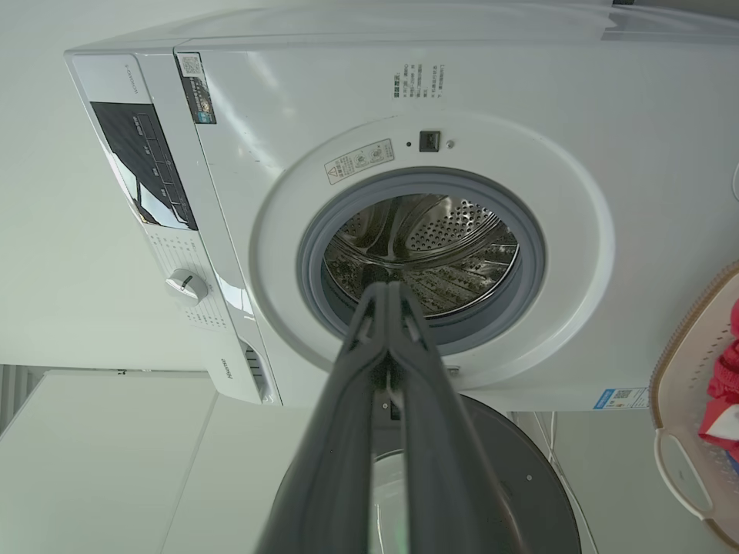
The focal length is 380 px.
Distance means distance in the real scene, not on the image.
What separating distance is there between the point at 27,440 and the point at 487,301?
62.68 inches

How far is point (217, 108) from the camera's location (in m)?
0.380

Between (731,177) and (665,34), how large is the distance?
189 millimetres

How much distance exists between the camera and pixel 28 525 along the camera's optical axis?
1058mm

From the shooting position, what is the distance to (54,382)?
60.75 inches

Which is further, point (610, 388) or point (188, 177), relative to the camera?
point (610, 388)

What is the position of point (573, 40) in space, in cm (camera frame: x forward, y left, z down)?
(32.6, -18.1, -21.1)

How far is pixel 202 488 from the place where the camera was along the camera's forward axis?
1147 millimetres

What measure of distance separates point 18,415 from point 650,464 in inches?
76.81

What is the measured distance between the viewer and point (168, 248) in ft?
1.697

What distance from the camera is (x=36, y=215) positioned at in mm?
1154

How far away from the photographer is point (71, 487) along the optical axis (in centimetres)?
115.7

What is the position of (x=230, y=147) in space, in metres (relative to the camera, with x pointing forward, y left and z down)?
(0.406, 0.147, -0.138)

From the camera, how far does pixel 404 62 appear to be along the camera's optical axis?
34.3 centimetres

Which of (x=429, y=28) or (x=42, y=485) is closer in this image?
(x=429, y=28)

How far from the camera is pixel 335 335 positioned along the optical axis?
616 mm

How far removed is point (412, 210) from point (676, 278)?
1.669 ft

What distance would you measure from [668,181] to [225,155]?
1.600 ft

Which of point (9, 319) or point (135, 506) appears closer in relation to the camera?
point (135, 506)

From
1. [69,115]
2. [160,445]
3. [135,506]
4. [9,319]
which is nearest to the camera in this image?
[69,115]

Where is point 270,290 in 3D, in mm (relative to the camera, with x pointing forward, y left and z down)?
(556, 143, 19)

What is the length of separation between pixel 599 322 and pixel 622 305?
39 mm

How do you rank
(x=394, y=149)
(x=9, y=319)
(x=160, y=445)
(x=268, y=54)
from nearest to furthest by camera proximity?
1. (x=268, y=54)
2. (x=394, y=149)
3. (x=160, y=445)
4. (x=9, y=319)
